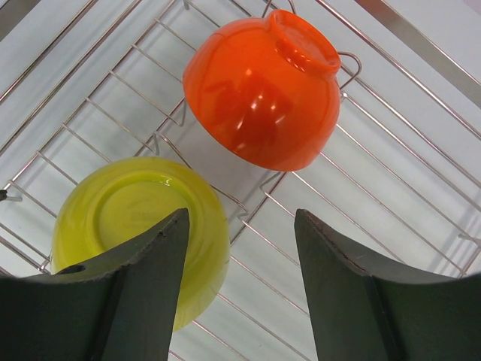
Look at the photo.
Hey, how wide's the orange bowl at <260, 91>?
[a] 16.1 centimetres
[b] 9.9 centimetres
[b] 9.9 centimetres
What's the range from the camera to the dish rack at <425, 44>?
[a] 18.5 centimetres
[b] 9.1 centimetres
[a] 18.5 centimetres
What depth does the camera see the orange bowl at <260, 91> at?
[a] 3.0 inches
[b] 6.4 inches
[b] 6.4 inches
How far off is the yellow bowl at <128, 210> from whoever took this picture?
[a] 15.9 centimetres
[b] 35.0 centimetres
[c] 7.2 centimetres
[a] 15.9 centimetres
